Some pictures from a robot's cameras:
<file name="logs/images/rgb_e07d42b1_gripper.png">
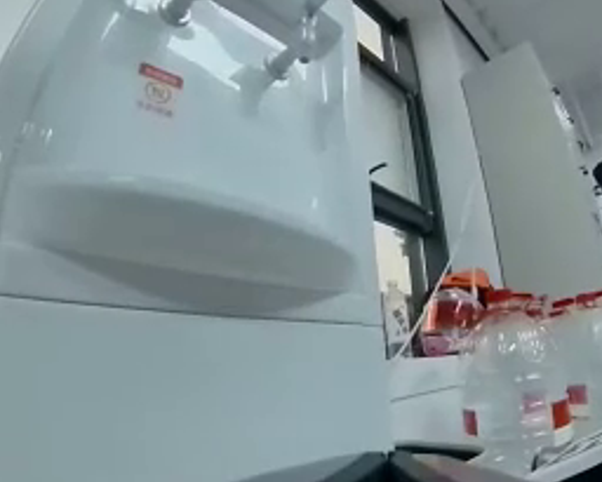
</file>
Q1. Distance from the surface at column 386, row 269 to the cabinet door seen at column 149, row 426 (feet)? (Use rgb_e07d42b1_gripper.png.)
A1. approx. 5.0 feet

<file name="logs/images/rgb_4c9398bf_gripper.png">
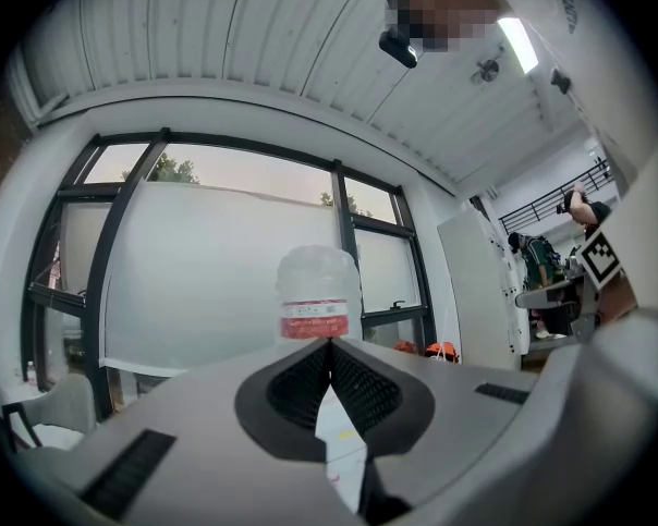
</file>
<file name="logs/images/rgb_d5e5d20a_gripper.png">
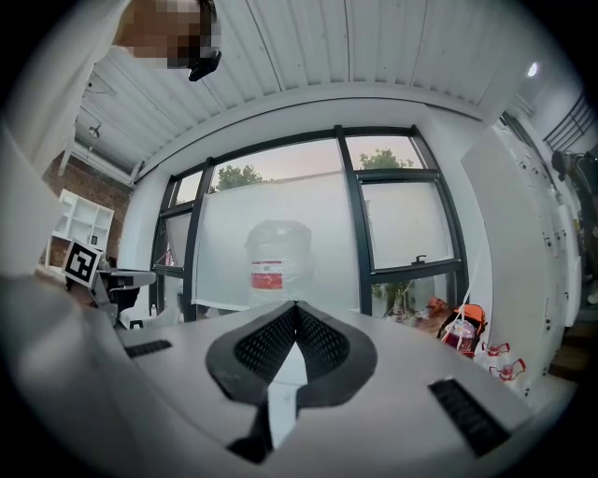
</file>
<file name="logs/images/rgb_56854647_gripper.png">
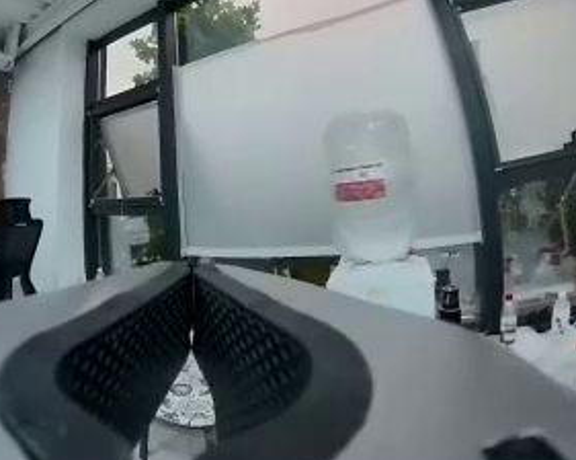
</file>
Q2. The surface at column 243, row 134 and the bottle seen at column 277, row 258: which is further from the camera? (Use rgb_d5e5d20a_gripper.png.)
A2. the surface at column 243, row 134

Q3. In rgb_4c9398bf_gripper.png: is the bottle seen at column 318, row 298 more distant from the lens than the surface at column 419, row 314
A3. no

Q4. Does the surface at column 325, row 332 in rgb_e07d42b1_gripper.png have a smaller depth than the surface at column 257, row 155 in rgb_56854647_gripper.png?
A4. yes

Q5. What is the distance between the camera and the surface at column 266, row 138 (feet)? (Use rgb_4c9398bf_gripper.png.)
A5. approx. 4.0 feet

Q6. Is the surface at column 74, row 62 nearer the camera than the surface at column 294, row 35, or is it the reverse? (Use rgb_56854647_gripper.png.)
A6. the surface at column 294, row 35

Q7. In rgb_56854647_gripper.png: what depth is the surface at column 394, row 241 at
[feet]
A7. approx. 3.2 feet

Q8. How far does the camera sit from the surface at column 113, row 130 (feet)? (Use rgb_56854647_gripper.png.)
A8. approx. 7.1 feet

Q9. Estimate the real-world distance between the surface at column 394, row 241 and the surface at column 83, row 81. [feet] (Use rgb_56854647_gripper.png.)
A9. approx. 8.7 feet

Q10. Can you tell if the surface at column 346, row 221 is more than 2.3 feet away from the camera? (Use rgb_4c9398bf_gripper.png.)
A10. yes

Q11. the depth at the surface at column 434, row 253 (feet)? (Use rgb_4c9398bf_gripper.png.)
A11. approx. 5.0 feet

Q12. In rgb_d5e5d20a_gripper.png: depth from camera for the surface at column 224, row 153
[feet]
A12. approx. 5.3 feet

